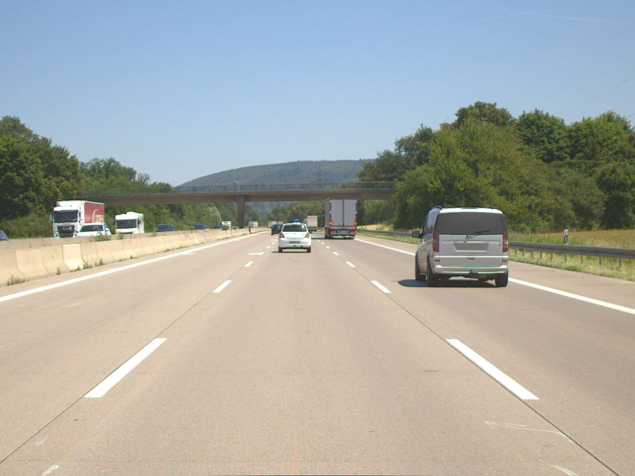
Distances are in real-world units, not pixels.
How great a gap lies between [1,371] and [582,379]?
589 centimetres

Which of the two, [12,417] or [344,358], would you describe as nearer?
[12,417]

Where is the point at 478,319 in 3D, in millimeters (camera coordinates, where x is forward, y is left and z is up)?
(21551, -2546, -1292)

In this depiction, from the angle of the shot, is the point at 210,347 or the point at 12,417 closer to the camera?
the point at 12,417

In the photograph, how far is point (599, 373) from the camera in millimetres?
14040

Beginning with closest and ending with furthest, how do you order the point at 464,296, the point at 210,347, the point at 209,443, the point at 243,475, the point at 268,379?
1. the point at 243,475
2. the point at 209,443
3. the point at 268,379
4. the point at 210,347
5. the point at 464,296

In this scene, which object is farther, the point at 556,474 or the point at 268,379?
the point at 268,379

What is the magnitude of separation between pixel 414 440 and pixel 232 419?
1.68 meters

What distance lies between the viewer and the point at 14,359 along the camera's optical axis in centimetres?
1498

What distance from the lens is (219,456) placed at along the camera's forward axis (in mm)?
8914

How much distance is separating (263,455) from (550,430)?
2.38 metres

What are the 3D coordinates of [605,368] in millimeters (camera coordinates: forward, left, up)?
(14435, -3050, -1374)

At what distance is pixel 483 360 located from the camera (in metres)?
15.2

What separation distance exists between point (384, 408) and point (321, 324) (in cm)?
886

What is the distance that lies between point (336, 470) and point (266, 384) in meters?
4.36

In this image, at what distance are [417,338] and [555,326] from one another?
3260 millimetres

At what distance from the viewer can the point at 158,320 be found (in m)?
20.8

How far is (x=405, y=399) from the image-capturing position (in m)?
11.8

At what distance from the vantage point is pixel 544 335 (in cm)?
1859

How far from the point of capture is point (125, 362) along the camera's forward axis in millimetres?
14840

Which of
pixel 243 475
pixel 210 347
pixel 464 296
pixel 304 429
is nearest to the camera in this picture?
pixel 243 475

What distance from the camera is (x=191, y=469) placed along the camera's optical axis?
8.46 m

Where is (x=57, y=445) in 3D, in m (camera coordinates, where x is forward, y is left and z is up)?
(9.30, 1.78, -1.41)
